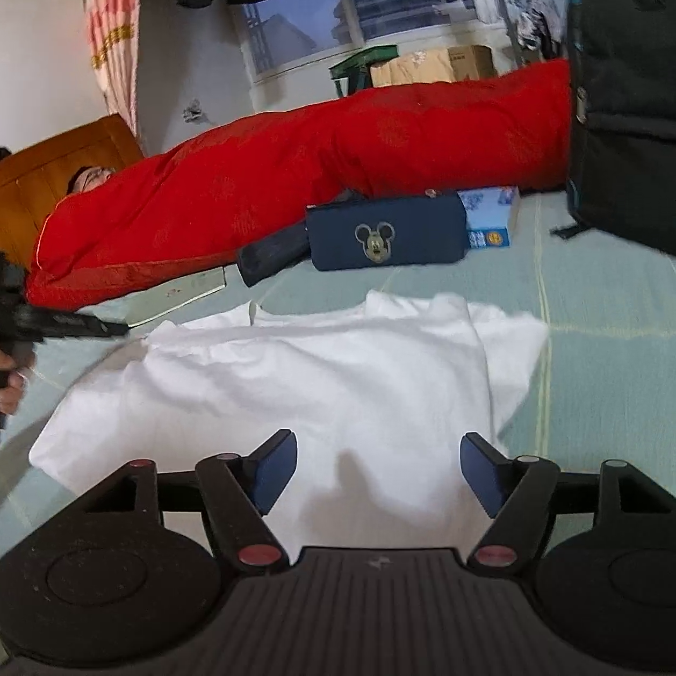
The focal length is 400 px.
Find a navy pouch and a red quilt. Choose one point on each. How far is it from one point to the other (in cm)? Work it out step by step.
Navy pouch: pixel (412, 228), depth ≈ 42.8 cm
Red quilt: pixel (179, 214), depth ≈ 65.9 cm
Gap across the image ≈ 42.8 cm
Depth gap = 65.9 - 42.8 = 23.1 cm
Straight-line distance = √(gap across the image² + depth gap²) = √(42.8² + 23.1²) = 48.6 cm
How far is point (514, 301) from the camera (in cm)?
33.2
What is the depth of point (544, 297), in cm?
32.4
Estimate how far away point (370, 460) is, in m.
0.22
